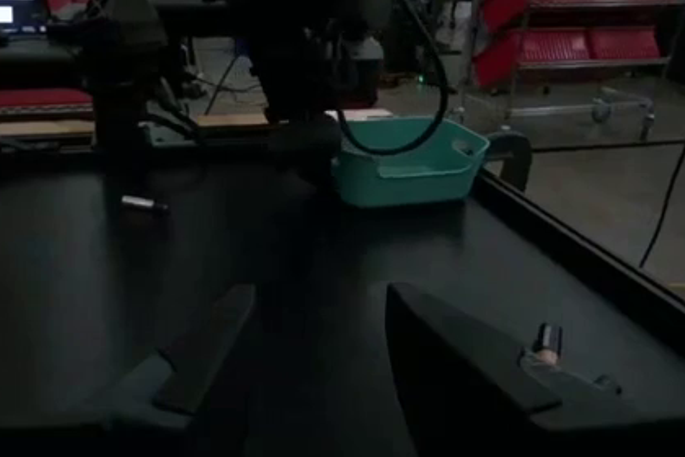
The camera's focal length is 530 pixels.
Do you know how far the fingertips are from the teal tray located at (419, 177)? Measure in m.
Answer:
0.414m
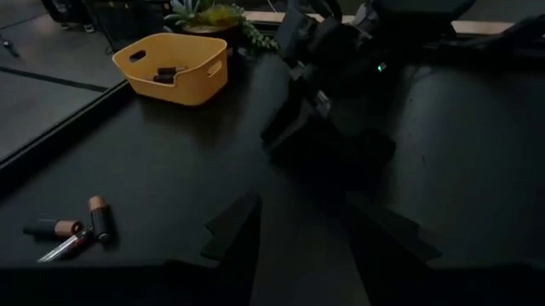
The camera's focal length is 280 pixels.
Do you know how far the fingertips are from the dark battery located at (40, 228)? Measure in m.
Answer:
0.263m
